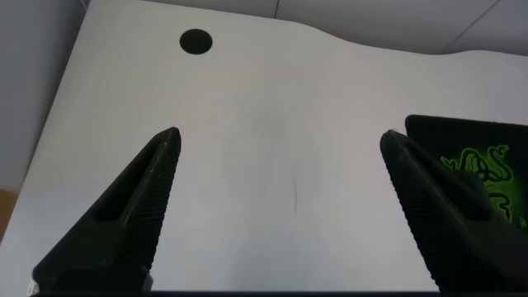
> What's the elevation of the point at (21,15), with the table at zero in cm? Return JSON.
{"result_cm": 7.8}
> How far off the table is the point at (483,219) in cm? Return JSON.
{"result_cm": 33.2}
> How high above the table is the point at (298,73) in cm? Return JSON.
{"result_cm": 0.0}
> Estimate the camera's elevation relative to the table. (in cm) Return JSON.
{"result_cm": 40.2}
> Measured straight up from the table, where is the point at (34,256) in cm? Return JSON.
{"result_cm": 0.0}
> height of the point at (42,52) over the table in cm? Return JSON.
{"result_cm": 2.9}
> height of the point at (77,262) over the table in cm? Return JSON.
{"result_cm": 32.7}
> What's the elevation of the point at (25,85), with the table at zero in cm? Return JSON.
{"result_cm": 4.2}
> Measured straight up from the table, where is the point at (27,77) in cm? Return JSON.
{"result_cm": 4.3}
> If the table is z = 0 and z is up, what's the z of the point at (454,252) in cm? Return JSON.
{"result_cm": 32.8}
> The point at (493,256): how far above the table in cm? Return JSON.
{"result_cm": 33.9}
